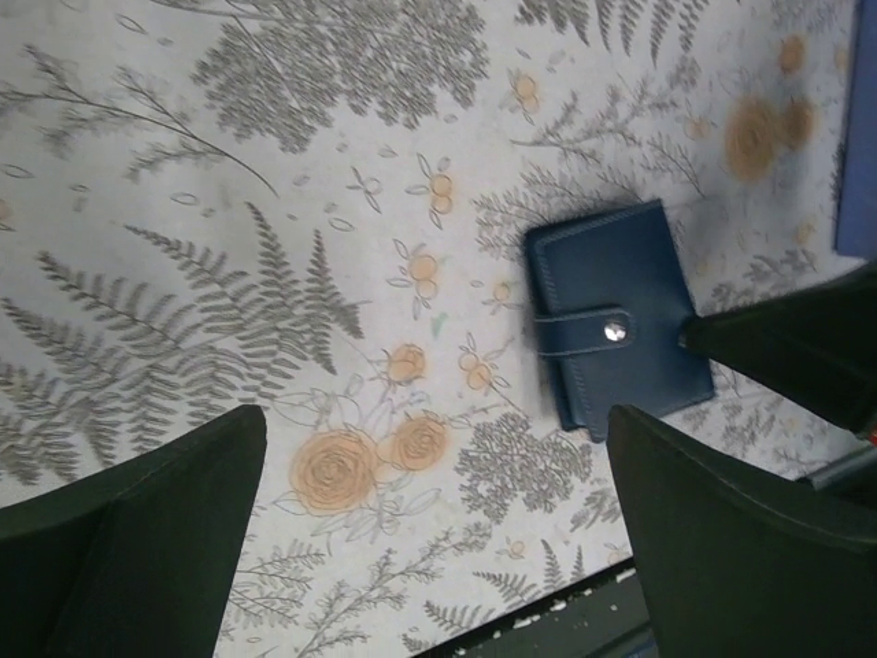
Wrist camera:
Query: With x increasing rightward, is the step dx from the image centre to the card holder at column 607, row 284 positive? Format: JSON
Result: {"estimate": "yes"}
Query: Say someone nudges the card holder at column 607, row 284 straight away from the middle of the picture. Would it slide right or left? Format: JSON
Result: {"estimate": "right"}
